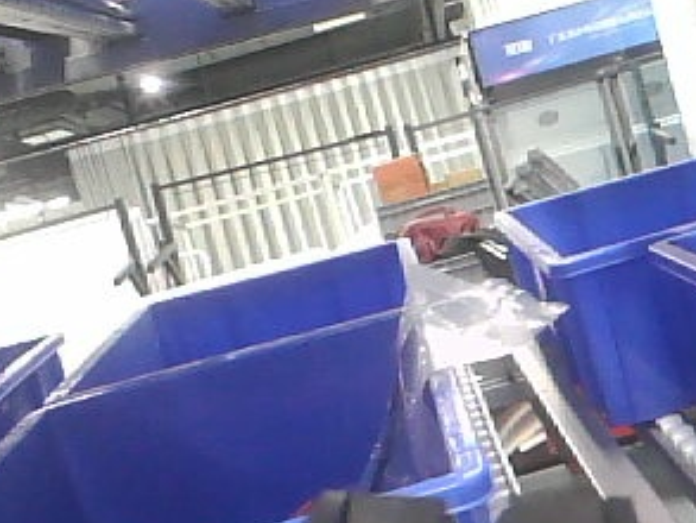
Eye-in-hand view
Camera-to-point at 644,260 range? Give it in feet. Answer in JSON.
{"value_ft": 3.0}

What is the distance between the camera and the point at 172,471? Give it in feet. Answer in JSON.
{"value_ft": 4.4}

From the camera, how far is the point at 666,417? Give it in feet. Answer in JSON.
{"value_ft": 3.0}

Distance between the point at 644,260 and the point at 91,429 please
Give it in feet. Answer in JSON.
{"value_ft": 2.3}

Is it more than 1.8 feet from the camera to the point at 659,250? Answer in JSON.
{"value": true}

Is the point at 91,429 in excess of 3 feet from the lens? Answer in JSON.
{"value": true}

